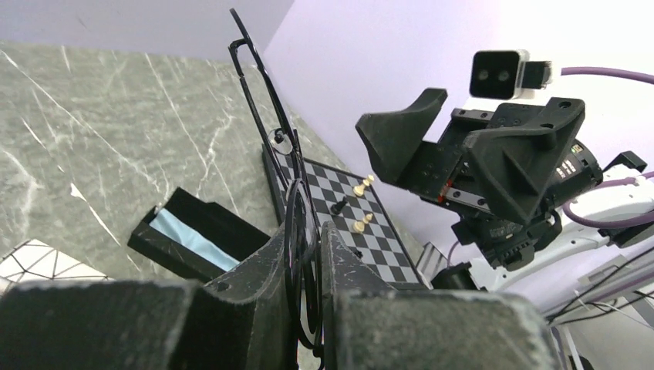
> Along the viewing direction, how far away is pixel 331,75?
About 88.3 centimeters.
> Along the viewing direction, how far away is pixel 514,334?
About 3.1 centimeters.
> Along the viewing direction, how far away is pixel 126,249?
About 39.1 centimeters.
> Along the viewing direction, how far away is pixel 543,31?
About 65.4 centimeters.
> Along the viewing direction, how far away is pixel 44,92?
About 46.4 centimeters.
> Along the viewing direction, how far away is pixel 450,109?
About 76.4 centimeters.
